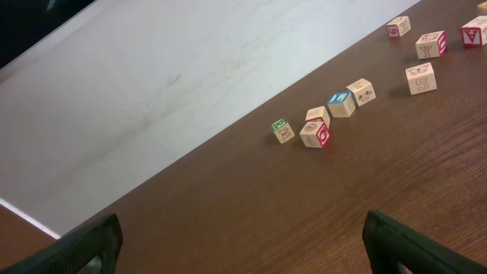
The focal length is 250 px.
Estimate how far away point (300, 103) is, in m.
0.526
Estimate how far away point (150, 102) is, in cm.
57.4
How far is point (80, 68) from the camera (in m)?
0.519
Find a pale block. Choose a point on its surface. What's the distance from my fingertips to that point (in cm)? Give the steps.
Where the fingertips would meet: at (241, 225), depth ≈ 9.5 cm
Pale block: at (420, 74), depth ≈ 33.9 cm
Forward = object depth − fingertip depth = 33.9 − 9.5 = 24.4 cm
Right of the fingertips ≈ 24.5 cm
Down from the fingertips ≈ -12.1 cm
Straight-line distance = √(forward² + right² + down²) = √(24.4² + 24.5² + (-12.1)²) = 36.6 cm
